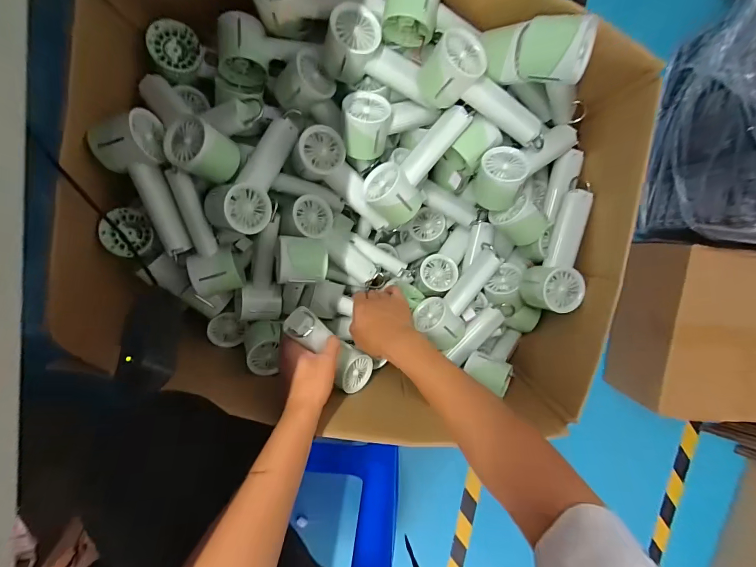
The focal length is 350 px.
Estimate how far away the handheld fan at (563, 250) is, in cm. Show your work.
Endpoints: (581, 189), (548, 311)
Real span ≈ 18.7 cm
Span in the image = √((581 - 548)² + (311 - 189)²) = 126 px
Depth = focal length × real span / span in the image = 350 × 18.7 / 126 = 51.9 cm
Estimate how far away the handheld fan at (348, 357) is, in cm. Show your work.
Endpoints: (285, 319), (367, 383)
Real span ≈ 14.9 cm
Span in the image = √((367 - 285)² + (383 - 319)²) = 104 px
Depth = focal length × real span / span in the image = 350 × 14.9 / 104 = 50.1 cm
